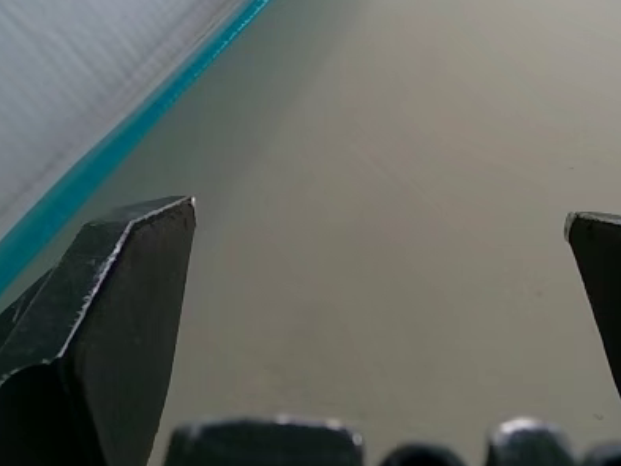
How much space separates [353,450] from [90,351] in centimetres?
2.7

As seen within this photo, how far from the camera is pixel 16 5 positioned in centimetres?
17.7

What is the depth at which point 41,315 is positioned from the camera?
6.3 cm

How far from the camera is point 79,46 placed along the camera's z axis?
7.49 inches

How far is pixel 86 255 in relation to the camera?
7.1 cm

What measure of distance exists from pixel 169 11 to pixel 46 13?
0.044 m

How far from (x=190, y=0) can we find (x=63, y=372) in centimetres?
18.9

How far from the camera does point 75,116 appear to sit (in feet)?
0.610

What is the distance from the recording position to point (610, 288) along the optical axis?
8.8 cm

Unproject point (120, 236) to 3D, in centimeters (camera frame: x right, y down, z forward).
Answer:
(-2.2, 0.0, 7.4)

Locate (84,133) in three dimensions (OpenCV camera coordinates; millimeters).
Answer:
(-67, -30, 187)

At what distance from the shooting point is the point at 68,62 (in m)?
0.187

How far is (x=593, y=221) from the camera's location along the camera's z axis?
0.093 meters

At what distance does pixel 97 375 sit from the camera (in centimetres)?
6.3

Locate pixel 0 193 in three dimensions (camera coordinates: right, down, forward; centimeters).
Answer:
(-8.2, -1.1, 16.8)
